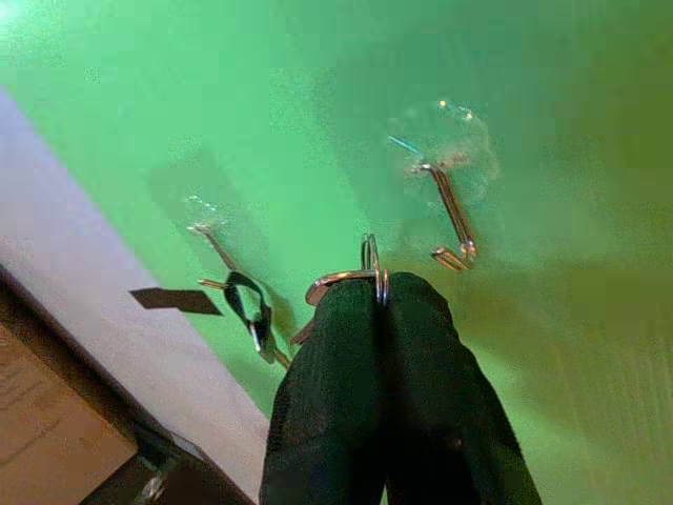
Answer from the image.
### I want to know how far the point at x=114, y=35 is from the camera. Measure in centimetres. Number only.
12.5

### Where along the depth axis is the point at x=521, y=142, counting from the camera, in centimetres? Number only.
7.9

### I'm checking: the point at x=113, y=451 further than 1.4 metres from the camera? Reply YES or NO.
NO

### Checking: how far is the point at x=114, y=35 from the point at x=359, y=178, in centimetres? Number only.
8.7

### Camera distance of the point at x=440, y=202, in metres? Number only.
0.098

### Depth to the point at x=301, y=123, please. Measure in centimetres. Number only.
10.7

